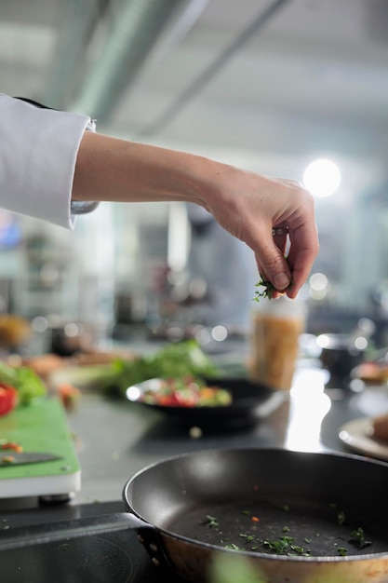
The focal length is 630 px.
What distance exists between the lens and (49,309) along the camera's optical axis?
31.8 ft

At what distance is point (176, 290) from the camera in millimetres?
7426

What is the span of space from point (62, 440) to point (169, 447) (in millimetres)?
259

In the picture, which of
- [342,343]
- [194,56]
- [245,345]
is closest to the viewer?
[342,343]

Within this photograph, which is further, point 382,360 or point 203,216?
point 203,216

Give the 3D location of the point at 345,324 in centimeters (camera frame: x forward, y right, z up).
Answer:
(763, 184, -40)

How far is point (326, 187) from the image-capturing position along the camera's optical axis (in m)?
7.55

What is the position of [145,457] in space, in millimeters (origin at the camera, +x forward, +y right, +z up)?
(1279, -99, -338)

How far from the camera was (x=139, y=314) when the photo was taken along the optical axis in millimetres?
4699

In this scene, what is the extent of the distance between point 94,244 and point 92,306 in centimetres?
104

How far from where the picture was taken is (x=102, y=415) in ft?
5.37

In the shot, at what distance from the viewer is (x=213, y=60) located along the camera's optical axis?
510cm

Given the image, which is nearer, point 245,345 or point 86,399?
point 86,399

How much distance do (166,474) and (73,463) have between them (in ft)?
0.68

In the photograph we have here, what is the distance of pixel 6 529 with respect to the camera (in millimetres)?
737

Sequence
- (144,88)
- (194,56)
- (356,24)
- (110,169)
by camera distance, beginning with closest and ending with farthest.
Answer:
1. (110,169)
2. (356,24)
3. (194,56)
4. (144,88)

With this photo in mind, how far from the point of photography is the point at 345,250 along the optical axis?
35.0ft

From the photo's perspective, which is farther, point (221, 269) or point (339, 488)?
point (221, 269)

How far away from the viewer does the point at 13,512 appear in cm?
98

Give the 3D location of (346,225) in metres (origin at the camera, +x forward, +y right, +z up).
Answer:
(10.60, 2.58, 1.11)

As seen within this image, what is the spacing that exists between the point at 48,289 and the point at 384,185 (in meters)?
5.31

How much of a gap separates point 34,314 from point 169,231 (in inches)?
105

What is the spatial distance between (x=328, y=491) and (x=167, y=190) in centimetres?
52
